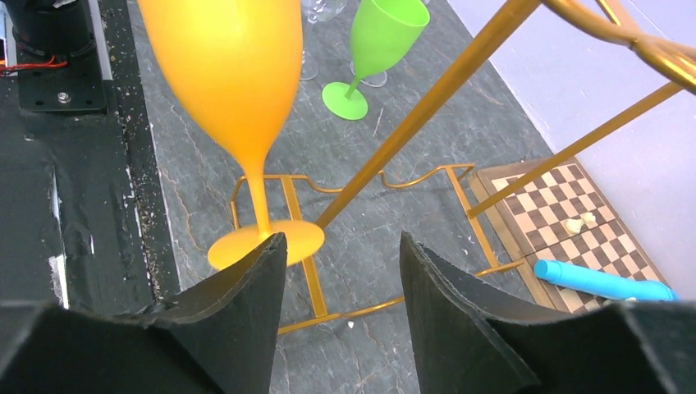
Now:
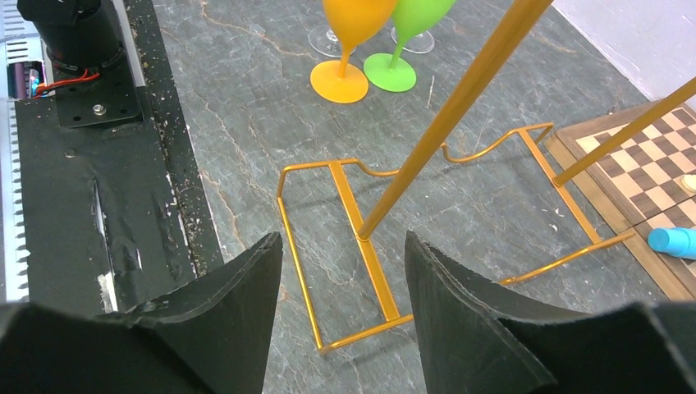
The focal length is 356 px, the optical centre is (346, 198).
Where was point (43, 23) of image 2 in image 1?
[14, 3]
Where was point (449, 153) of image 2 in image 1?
[386, 179]
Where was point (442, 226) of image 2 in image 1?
[373, 242]
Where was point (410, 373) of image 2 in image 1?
[331, 364]
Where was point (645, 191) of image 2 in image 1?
[538, 229]
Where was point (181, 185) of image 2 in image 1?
[139, 180]
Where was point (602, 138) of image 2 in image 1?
[512, 180]
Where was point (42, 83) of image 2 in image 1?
[2, 62]
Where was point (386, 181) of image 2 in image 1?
[330, 197]
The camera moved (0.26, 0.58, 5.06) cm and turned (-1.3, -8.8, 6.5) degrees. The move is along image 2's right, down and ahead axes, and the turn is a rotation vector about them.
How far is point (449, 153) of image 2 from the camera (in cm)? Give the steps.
Same point in image 1: (386, 179)
Lens distortion: small
Corrected for the turn = (386, 179) rotated by (1.3, 8.8, -6.5) degrees = (440, 162)
Disparity in x = 440 - 449 = -9 px, too small to triangulate
Depth by eye: about 43.0 cm
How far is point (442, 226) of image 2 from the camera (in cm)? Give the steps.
Same point in image 1: (373, 242)
Lens distortion: small
Corrected for the turn = (373, 242) rotated by (1.3, 8.8, -6.5) degrees = (433, 228)
Disparity in x = 433 - 442 = -9 px, too small to triangulate
Depth by eye: about 37.3 cm
